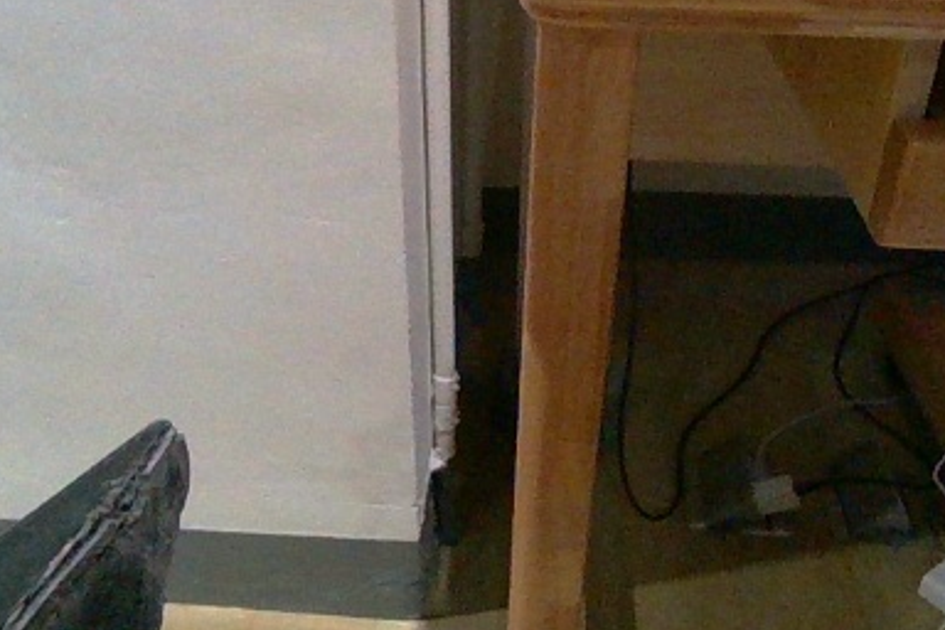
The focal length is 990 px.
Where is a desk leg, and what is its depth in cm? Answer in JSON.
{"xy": [584, 67], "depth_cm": 36.2}
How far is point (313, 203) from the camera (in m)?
0.757
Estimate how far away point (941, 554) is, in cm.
104.8
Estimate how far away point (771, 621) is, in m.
0.979
